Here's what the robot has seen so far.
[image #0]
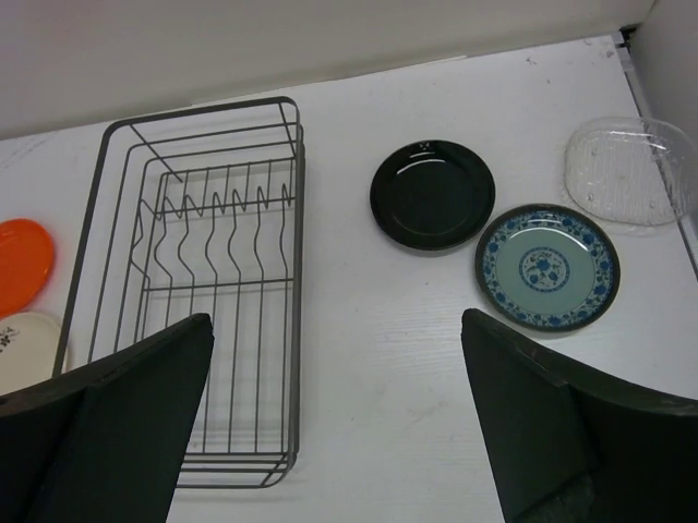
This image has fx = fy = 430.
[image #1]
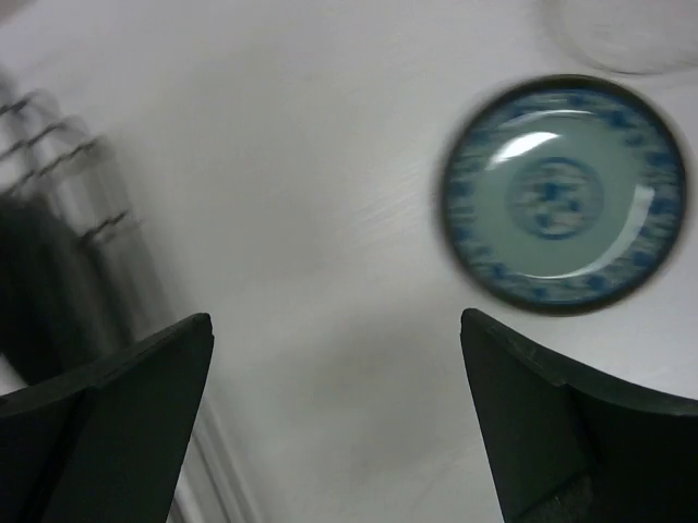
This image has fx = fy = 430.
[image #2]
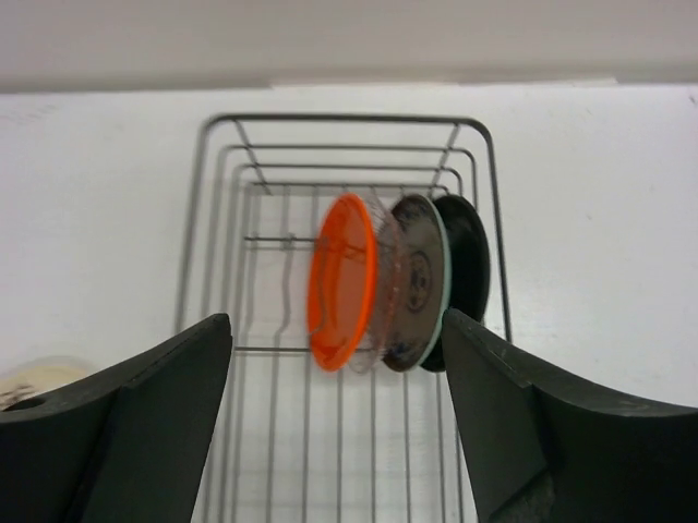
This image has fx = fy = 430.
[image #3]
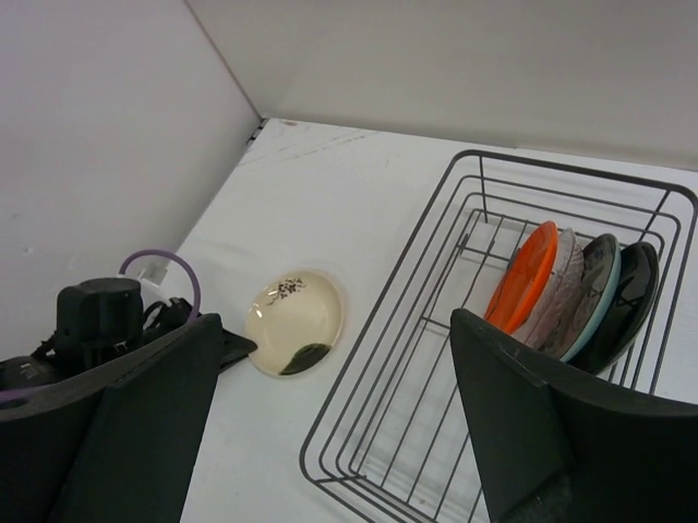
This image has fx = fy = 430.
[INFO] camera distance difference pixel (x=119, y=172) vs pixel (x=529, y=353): 57.2 cm.
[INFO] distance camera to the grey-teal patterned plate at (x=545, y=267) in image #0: 48.6 cm.
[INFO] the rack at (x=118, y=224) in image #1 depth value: 33.9 cm.
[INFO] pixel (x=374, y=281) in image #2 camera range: 30.6 cm.
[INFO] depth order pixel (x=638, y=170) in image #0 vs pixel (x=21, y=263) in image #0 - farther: Pixel (x=21, y=263) in image #0.
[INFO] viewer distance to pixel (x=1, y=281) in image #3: 57.3 cm.
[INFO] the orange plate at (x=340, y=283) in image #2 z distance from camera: 38.3 cm.
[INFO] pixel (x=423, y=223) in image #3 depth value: 61.9 cm.
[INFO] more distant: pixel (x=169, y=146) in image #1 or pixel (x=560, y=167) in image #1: Pixel (x=169, y=146) in image #1.
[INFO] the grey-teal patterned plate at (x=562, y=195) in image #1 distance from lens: 27.9 cm.
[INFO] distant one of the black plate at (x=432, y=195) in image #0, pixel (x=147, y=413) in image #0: The black plate at (x=432, y=195) in image #0.
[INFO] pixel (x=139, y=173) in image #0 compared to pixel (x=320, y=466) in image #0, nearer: Pixel (x=320, y=466) in image #0.
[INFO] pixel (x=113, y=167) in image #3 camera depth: 66.3 cm.
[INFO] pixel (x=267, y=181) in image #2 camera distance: 47.5 cm.
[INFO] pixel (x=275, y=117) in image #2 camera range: 37.4 cm.
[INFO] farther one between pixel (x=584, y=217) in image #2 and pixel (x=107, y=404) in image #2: Pixel (x=584, y=217) in image #2.
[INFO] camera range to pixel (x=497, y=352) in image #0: 11.2 cm.
